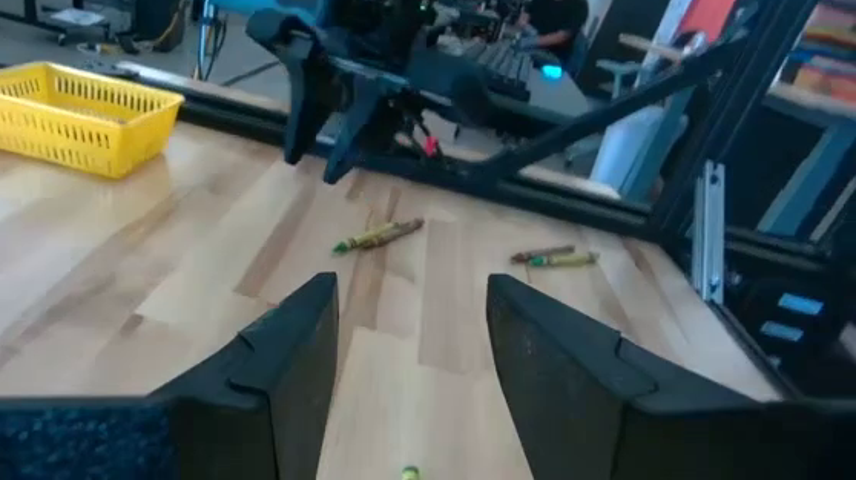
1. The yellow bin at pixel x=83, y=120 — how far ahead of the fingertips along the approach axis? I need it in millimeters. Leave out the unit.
304
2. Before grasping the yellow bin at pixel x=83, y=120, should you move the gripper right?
no
